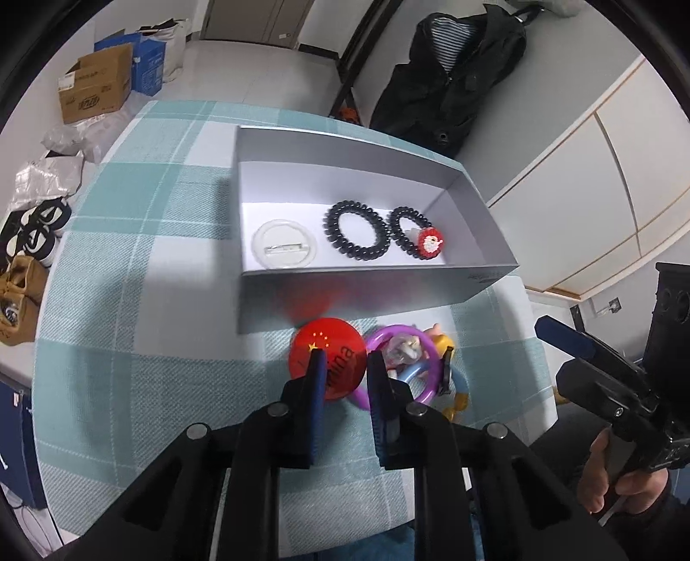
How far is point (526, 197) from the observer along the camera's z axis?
16.51 inches

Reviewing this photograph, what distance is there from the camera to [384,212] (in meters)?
0.217

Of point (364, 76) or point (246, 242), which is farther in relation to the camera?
point (364, 76)

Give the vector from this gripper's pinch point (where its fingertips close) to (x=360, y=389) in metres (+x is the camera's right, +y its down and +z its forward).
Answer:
(0.009, 0.016, 0.005)

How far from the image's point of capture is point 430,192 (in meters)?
0.213

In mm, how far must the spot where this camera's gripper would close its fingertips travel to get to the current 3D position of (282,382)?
34

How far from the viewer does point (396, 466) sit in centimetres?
6.6

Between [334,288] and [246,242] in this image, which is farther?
[246,242]

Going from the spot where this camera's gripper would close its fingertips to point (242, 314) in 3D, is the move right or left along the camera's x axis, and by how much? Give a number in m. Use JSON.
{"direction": "left", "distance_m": 0.044}

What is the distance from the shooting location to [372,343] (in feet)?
0.475

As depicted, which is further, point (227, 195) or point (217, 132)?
point (217, 132)

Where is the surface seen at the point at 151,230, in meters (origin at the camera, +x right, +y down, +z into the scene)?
(-0.123, -0.040, 0.133)

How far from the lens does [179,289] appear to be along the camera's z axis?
128mm

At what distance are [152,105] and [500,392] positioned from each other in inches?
17.52

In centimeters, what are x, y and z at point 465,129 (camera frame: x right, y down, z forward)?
(24.3, -33.0, 41.6)

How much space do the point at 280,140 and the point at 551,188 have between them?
0.537 m

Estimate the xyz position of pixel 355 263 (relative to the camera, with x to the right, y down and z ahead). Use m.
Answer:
(0.008, -0.021, 0.182)

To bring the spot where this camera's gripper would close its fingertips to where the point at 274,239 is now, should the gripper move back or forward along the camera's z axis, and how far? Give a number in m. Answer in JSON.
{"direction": "forward", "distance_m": 0.035}

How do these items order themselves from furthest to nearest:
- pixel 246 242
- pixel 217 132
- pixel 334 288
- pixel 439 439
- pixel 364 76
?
pixel 364 76
pixel 217 132
pixel 246 242
pixel 334 288
pixel 439 439

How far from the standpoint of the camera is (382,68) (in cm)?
83.4

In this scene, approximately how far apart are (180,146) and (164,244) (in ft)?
0.349

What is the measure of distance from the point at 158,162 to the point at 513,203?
22.62 inches

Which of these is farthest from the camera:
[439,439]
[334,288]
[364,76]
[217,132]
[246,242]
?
[364,76]

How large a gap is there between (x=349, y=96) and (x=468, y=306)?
1.394 m

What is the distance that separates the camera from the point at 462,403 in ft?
0.461

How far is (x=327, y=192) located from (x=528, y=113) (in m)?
0.458

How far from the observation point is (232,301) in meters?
0.139
